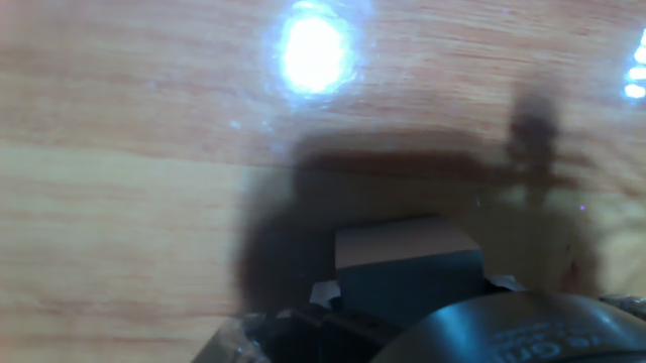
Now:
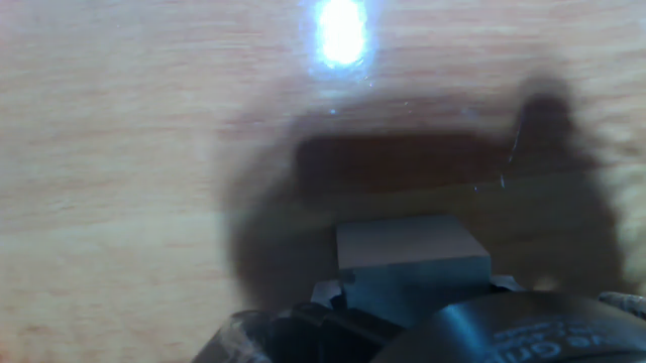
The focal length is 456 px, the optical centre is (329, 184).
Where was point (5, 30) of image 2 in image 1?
out of view
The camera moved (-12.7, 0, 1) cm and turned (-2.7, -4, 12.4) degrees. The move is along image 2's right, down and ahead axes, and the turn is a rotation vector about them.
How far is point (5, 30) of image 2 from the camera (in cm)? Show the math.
Same point in image 1: out of view, so can't triangulate
Depth ≈ 18.3 cm
